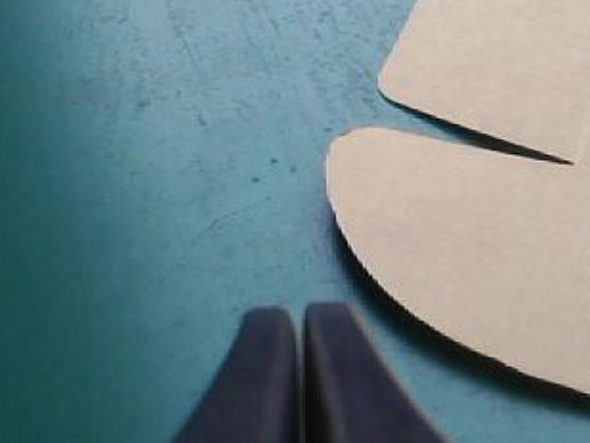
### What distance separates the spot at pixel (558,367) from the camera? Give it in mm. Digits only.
314

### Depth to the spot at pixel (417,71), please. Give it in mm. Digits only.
432

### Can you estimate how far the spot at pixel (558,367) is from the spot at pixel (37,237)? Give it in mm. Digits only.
204

